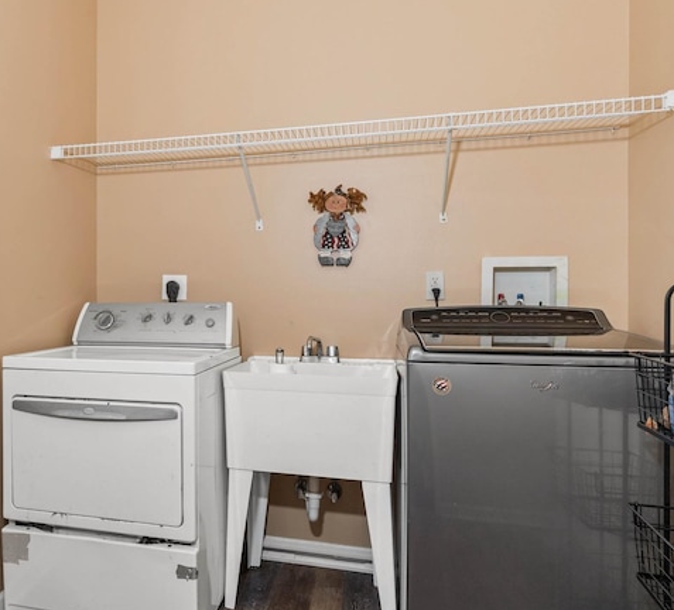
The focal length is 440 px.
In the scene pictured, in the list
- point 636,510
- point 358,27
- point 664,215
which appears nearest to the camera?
point 636,510

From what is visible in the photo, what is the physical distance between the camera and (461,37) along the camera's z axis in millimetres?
1763

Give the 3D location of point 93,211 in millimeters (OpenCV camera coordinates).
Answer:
(-1136, -441, 2170)

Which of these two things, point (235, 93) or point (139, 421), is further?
point (235, 93)

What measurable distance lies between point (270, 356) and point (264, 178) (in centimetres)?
79

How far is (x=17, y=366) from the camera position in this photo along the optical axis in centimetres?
156

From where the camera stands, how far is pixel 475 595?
1.16 m

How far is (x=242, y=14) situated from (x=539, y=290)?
177 cm

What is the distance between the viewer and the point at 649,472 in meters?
1.07

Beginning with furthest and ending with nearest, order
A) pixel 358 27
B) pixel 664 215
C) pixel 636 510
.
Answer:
pixel 358 27, pixel 664 215, pixel 636 510

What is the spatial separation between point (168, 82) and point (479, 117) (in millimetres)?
1415

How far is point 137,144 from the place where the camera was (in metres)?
2.11

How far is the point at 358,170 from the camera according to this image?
73.7 inches

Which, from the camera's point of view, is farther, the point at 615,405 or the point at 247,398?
the point at 247,398

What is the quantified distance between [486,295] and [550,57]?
38.3 inches

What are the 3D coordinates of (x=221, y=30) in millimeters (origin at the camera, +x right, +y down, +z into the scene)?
(-509, -1230, 2028)

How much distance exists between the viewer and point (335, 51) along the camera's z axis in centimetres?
190

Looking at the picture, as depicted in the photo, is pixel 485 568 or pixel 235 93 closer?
pixel 485 568

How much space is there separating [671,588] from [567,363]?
600 mm

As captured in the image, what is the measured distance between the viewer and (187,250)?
2075mm

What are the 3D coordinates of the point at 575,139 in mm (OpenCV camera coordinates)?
(950, -657, 1665)

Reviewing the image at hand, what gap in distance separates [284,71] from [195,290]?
1048 mm

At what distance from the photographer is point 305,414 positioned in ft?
4.81
